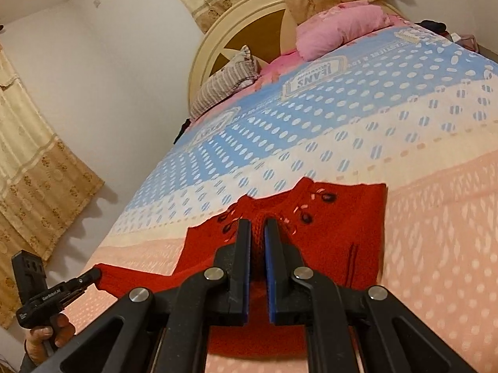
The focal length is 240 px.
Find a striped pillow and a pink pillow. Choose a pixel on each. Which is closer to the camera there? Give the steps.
Striped pillow: at (226, 82), depth ≈ 160.4 cm
Pink pillow: at (348, 21), depth ≈ 101.4 cm
Compare the depths: 101.4 < 160.4
Closer to the camera: pink pillow
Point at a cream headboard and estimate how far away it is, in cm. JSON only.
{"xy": [258, 21], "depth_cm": 153.2}
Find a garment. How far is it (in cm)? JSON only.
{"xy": [333, 224], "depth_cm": 33.1}
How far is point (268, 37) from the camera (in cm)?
159.1
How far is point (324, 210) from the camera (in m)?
0.37
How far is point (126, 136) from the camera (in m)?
2.07
